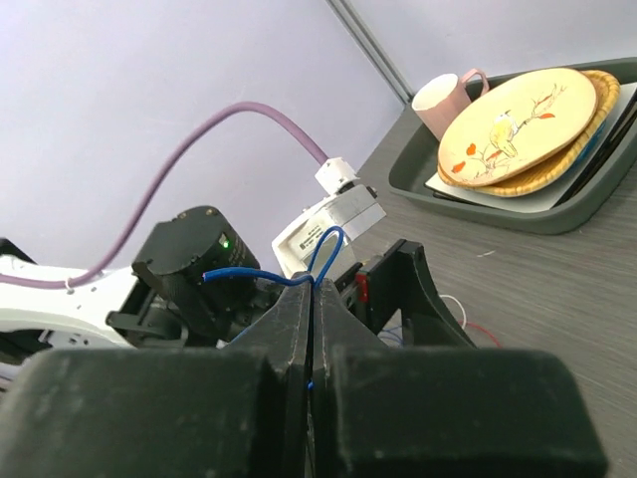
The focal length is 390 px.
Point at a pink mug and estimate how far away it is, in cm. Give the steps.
Pixel: (439, 102)
Edge pixels: (423, 121), (473, 69)
Size in the image = √((473 - 423)² + (121 - 69)²) = 72 px
Physical size ≈ 11.1 cm
Depth = focal length × physical size / size in the image = 390 × 11.1 / 72 = 60.1 cm
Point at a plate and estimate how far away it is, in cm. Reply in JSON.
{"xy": [530, 117], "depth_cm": 51.4}
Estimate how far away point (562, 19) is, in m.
0.577
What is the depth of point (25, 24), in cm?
62.8
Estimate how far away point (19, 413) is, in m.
0.031
